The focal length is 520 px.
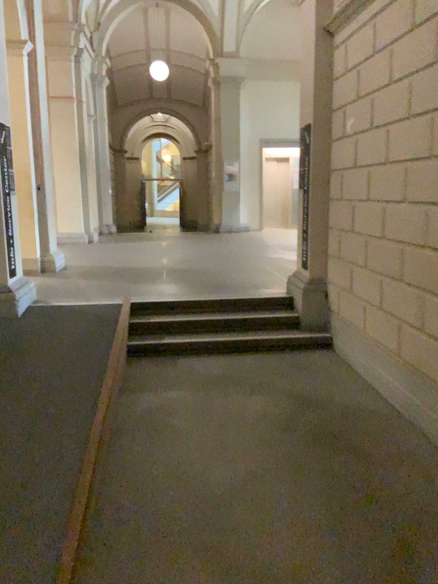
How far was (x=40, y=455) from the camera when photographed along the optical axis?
2.86 meters

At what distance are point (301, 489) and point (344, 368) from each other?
6.93 feet

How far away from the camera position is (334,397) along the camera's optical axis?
13.2ft

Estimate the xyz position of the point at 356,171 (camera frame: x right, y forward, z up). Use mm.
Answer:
(1173, 4392, 1024)

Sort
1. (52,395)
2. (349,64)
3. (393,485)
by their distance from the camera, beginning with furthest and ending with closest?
(349,64)
(52,395)
(393,485)

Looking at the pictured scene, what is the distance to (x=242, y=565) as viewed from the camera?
225 cm

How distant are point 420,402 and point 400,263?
37.6 inches

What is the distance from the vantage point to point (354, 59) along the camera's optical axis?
4.35 meters

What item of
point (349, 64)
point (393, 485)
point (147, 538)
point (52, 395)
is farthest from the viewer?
point (349, 64)

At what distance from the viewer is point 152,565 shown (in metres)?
2.26

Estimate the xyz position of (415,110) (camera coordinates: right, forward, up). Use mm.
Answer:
(1267, 3322, 1169)

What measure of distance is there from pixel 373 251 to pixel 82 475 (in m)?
2.71

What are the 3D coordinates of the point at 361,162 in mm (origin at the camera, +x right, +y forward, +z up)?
(1181, 4270, 1077)

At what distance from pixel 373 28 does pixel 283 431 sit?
3060mm

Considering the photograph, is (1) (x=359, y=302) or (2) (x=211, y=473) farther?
(1) (x=359, y=302)

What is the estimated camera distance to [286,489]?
9.14ft

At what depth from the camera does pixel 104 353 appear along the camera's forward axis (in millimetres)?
4230

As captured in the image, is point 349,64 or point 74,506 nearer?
point 74,506

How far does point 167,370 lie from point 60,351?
948 mm

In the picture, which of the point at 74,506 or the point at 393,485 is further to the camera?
the point at 393,485

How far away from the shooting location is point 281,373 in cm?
459

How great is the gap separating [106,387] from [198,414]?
0.68m

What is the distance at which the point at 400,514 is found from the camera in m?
2.58
